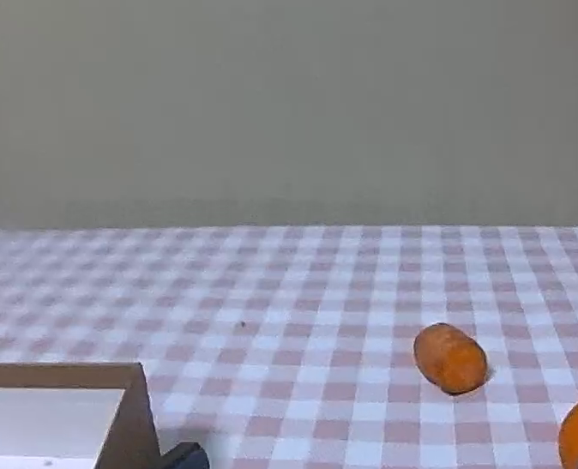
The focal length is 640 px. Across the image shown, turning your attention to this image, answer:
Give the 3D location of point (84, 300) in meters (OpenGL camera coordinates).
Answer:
(-0.137, -0.041, -0.411)

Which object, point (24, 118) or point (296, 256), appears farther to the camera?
point (24, 118)

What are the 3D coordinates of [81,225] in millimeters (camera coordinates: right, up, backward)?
(-201, 11, -599)

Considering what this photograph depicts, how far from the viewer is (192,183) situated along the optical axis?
56.0cm

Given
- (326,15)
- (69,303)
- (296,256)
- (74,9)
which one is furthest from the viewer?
(74,9)

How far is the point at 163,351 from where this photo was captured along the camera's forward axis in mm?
337

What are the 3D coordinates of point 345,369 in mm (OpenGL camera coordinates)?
(27, -65, -305)

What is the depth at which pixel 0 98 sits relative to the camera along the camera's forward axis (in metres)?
0.58

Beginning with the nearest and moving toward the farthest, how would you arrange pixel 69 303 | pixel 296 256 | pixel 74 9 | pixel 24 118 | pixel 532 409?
pixel 532 409 → pixel 69 303 → pixel 296 256 → pixel 74 9 → pixel 24 118

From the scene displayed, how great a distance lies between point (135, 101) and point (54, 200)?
0.13 m

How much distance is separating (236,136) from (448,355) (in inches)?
12.58

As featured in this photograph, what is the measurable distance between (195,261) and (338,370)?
186 mm

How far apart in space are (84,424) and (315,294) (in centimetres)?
18.4

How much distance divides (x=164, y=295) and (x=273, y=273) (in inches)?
2.90

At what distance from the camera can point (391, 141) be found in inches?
20.09

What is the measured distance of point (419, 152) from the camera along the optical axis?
0.51 m

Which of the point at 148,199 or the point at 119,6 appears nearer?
the point at 119,6

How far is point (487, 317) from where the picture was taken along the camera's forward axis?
341 millimetres

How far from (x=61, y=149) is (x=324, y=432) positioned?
1.401 feet

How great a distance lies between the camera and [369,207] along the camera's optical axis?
0.53 m

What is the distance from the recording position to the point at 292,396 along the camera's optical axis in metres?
0.29

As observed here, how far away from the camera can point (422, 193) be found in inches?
20.38

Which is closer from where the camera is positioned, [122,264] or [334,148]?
[122,264]
